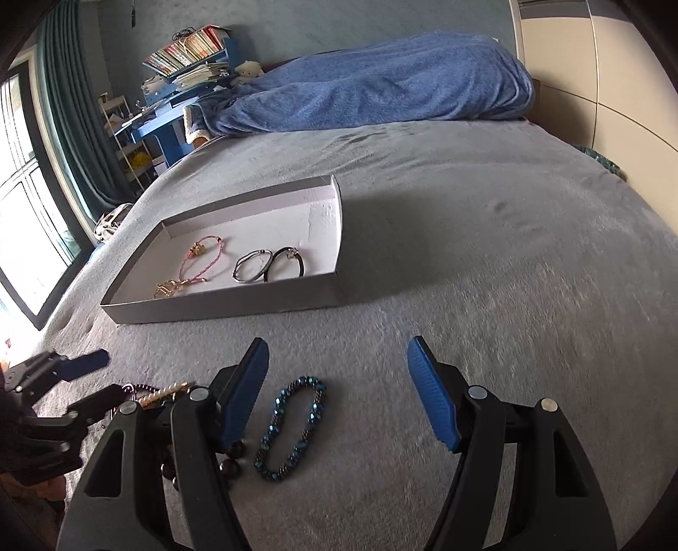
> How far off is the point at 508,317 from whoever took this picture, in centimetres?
16.8 centimetres
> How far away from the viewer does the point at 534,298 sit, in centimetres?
17.3 centimetres
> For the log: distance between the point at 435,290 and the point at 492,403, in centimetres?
14.4 centimetres
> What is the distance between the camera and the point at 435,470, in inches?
4.2 inches
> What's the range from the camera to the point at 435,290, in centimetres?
20.3 centimetres
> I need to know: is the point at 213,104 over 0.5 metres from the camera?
yes
